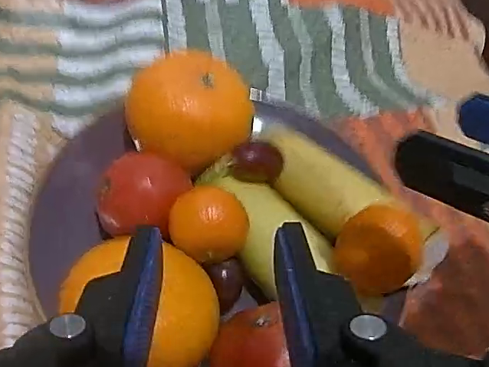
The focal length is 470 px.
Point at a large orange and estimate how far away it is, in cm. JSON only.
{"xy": [189, 109], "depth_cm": 22.4}
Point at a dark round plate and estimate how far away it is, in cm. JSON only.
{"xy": [66, 231], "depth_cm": 20.7}
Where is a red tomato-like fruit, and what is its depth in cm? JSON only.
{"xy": [249, 358], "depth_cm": 14.9}
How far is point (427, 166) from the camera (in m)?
0.130
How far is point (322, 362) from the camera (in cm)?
7.0
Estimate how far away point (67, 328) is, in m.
0.076
